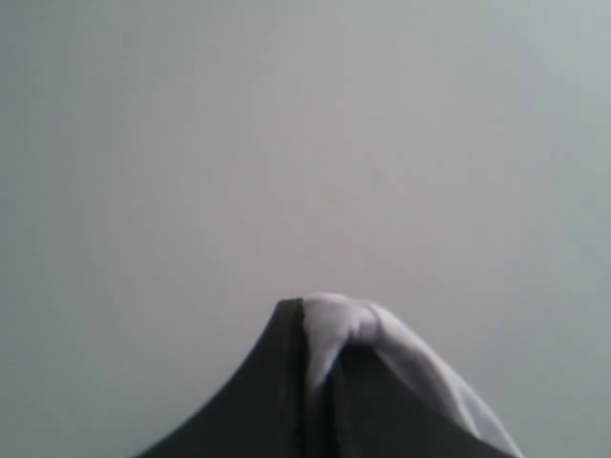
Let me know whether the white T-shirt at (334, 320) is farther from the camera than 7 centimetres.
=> yep
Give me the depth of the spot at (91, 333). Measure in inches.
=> about 18.4 inches
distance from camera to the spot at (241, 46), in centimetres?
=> about 50.3 centimetres
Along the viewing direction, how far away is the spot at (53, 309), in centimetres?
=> about 46.8 centimetres
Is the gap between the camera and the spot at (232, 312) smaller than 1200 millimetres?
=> yep
